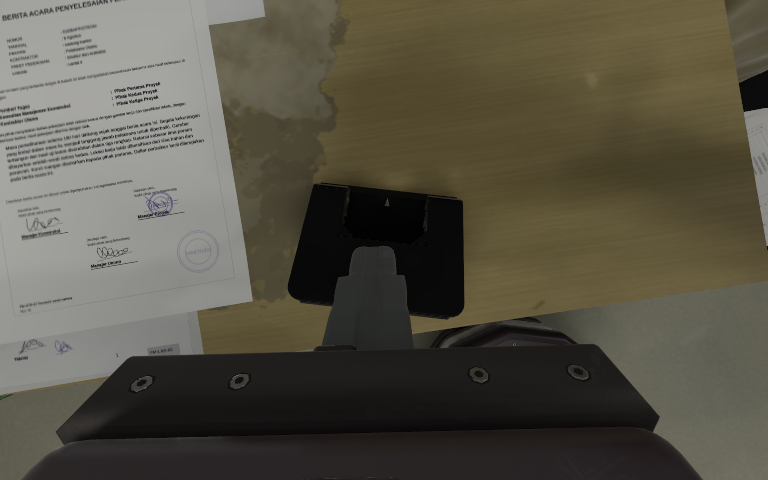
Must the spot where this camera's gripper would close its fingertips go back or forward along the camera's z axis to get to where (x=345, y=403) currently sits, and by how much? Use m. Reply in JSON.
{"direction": "back", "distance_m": 0.101}

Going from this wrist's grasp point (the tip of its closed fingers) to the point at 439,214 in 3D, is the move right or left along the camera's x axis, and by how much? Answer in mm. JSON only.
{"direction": "right", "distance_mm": 42}

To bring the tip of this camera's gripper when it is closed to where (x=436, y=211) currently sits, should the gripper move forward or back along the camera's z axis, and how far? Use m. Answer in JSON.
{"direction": "forward", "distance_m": 0.052}

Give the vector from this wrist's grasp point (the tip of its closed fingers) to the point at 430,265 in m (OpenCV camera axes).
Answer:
(0.033, 0.003, 0.033)

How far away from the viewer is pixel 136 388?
6.7cm

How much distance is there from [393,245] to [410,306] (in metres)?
0.040

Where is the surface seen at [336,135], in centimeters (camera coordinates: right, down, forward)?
(-3.9, -8.5, 26.1)

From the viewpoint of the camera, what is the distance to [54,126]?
26.2 cm

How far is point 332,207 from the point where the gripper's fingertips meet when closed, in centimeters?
6.7

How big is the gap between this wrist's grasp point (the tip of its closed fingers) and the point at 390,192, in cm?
10.3

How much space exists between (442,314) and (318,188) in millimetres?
116

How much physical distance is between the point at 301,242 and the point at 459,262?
0.099m

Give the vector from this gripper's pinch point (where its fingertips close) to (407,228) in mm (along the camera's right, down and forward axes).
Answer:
(23, -21, 85)

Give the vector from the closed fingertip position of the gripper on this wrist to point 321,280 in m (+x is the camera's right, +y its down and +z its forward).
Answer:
(-0.032, 0.012, 0.025)

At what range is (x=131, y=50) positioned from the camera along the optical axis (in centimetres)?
26.2

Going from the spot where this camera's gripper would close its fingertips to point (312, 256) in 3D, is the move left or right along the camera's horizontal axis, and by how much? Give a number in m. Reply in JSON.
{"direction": "left", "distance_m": 0.039}

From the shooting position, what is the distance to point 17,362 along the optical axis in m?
0.259

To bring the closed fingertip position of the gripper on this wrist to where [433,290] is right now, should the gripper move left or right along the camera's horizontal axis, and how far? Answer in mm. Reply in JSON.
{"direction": "right", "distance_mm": 34}

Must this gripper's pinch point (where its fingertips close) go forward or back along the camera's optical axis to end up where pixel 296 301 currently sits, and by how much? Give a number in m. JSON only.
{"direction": "forward", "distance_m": 0.096}

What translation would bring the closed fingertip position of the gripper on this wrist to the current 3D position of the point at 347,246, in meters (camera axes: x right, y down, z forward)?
(-0.018, -0.008, 0.037)
